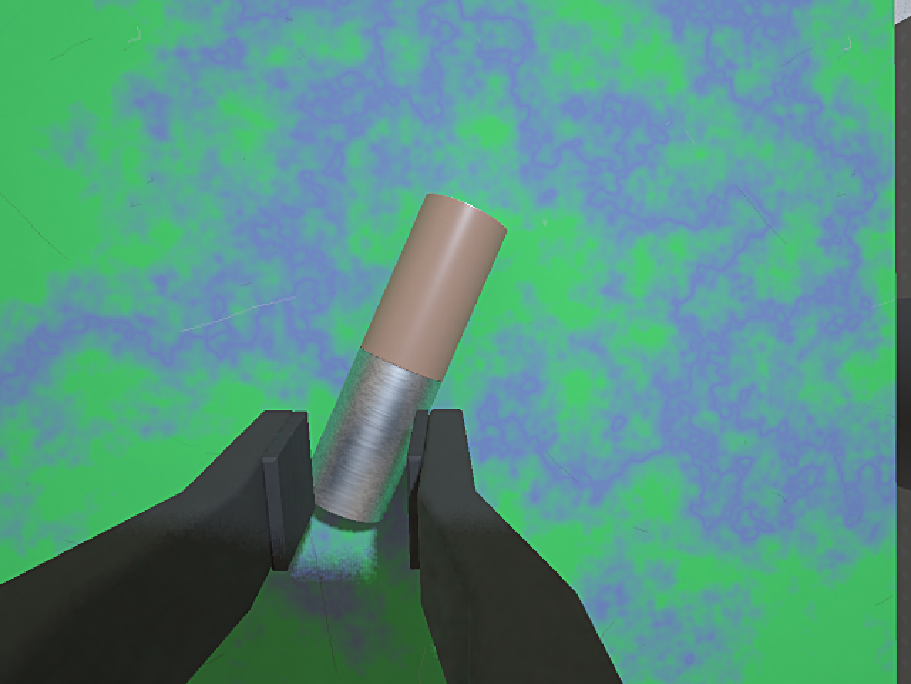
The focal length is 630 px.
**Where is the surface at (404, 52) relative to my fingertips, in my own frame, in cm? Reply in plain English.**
0.5 centimeters right, 7.4 centimeters up and 4.5 centimeters forward to reach the surface at (404, 52).

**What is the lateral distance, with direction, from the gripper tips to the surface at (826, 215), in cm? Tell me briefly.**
10.3 centimeters right, approximately.

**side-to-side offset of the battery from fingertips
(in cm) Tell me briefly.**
Roughly 0.6 centimeters right for the battery.

